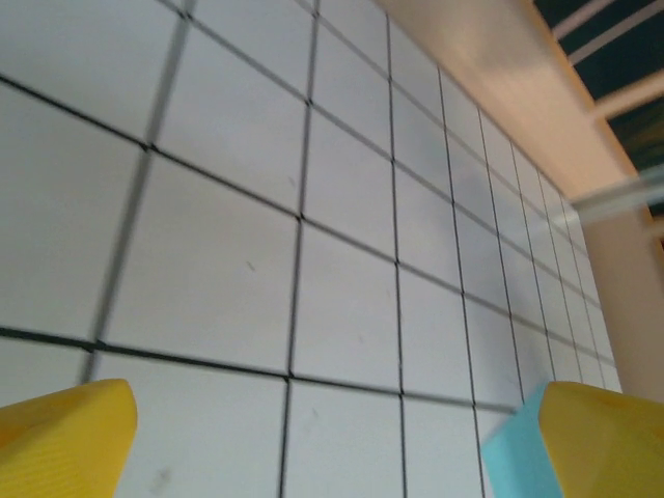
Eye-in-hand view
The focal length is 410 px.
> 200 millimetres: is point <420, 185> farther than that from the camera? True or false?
true
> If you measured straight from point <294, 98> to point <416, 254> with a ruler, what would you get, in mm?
Around 161 millimetres.
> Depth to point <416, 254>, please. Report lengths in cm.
Close to 35.1 centimetres.
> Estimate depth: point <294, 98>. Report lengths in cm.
Somewhere near 29.7 centimetres.
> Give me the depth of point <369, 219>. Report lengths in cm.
That's 31.9 centimetres.
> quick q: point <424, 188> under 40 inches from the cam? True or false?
true
